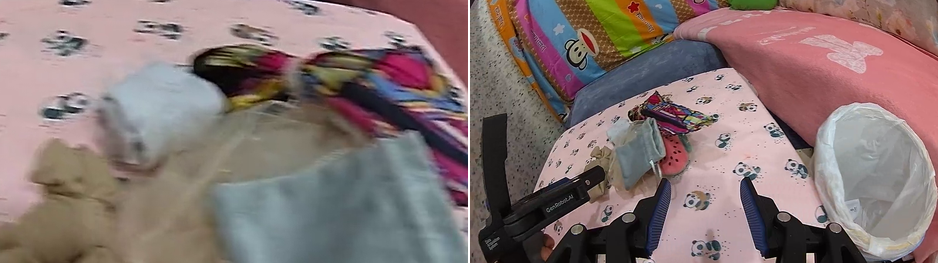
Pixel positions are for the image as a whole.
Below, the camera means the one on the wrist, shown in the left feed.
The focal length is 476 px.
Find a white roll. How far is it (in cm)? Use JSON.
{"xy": [155, 115], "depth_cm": 22.8}
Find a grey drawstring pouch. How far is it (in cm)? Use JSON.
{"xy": [333, 242], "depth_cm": 18.4}
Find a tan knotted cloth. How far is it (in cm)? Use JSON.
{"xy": [59, 257], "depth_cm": 18.6}
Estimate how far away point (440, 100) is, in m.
0.196
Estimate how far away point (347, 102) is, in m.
0.206
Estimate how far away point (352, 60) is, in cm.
21.3
